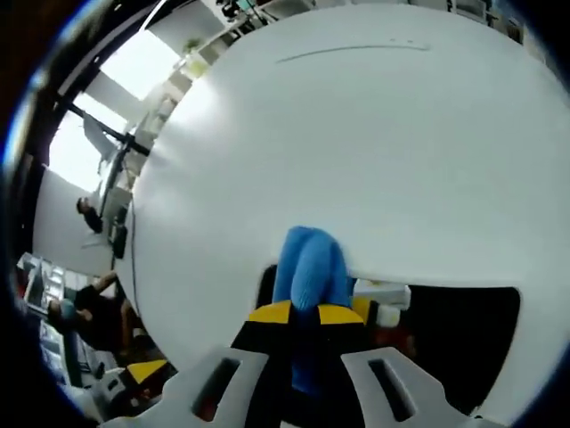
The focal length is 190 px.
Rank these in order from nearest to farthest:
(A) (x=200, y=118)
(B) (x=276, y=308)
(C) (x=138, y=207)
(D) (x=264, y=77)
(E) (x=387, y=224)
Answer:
1. (B) (x=276, y=308)
2. (E) (x=387, y=224)
3. (D) (x=264, y=77)
4. (A) (x=200, y=118)
5. (C) (x=138, y=207)

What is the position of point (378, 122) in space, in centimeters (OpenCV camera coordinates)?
(8.3, -9.6, 15.8)

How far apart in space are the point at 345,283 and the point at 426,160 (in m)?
0.12

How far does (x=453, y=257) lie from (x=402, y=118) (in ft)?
0.46

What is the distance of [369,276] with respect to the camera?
0.12 metres

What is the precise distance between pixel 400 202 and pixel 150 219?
0.42 meters

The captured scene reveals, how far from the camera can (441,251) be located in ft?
0.35

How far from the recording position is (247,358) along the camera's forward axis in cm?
5.6

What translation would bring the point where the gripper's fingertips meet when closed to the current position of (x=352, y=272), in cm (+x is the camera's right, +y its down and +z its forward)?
(3.1, -1.5, 0.3)

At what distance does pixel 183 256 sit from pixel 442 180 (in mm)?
303

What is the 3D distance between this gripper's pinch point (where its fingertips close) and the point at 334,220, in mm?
61

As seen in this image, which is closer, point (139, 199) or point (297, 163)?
point (297, 163)

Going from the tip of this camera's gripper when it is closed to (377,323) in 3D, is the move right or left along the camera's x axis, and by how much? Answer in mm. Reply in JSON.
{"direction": "right", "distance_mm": 44}

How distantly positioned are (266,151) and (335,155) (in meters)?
0.08

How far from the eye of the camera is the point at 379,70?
178 mm

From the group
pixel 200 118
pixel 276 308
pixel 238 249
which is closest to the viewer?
pixel 276 308

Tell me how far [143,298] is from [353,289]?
376mm

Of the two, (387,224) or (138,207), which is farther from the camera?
(138,207)

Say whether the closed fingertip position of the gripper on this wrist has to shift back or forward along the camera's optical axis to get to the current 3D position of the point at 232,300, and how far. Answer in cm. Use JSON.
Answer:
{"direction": "forward", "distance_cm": 3.9}

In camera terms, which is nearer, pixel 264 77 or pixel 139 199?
pixel 264 77

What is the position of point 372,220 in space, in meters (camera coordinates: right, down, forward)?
(0.060, 0.002, 0.137)

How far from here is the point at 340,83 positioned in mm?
195

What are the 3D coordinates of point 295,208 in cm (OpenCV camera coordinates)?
(0.0, -0.9, 16.8)

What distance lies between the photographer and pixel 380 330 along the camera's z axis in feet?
0.33

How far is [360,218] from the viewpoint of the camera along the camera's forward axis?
0.463 feet

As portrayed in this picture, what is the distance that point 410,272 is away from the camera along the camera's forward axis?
114 millimetres

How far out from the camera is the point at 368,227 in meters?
0.14
